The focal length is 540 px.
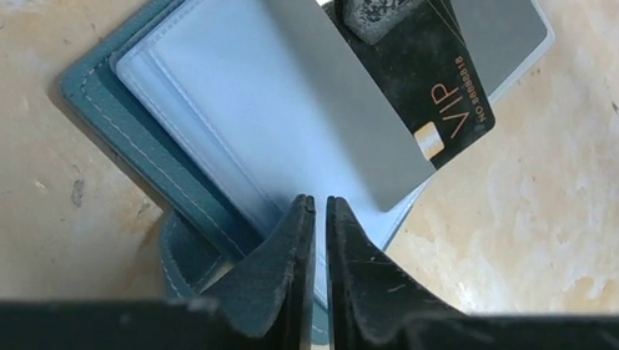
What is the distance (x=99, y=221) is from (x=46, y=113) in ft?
0.090

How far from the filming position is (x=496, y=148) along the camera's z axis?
0.727ft

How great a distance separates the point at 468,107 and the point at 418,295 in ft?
0.373

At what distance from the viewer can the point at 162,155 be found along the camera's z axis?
5.07 inches

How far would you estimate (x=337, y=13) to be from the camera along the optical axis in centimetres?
15.7

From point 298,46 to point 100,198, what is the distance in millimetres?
68

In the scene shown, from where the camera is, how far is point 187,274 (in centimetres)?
13.4

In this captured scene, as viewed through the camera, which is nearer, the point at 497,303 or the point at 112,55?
the point at 112,55

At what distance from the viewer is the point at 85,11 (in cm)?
12.8

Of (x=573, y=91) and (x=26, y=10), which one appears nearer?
(x=26, y=10)

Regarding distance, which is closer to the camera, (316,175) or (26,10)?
(26,10)

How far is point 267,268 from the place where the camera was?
3.72 inches

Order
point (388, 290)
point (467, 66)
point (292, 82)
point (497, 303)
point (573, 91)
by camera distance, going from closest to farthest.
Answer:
point (388, 290)
point (292, 82)
point (467, 66)
point (497, 303)
point (573, 91)

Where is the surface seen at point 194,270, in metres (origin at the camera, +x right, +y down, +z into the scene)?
(-0.028, 0.024, 0.136)

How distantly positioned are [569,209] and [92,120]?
0.720 ft

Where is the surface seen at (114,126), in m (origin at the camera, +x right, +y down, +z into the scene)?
(-0.045, -0.011, 0.124)

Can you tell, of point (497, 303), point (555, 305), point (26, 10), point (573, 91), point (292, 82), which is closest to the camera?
point (26, 10)

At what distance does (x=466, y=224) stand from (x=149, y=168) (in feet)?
0.420

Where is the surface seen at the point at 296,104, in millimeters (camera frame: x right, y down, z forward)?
(-4, -21, 154)

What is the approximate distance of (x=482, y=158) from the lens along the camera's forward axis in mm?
216

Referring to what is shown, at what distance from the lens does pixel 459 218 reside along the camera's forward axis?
206 millimetres

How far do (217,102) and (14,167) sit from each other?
0.049 m

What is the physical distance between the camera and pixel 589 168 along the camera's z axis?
268mm
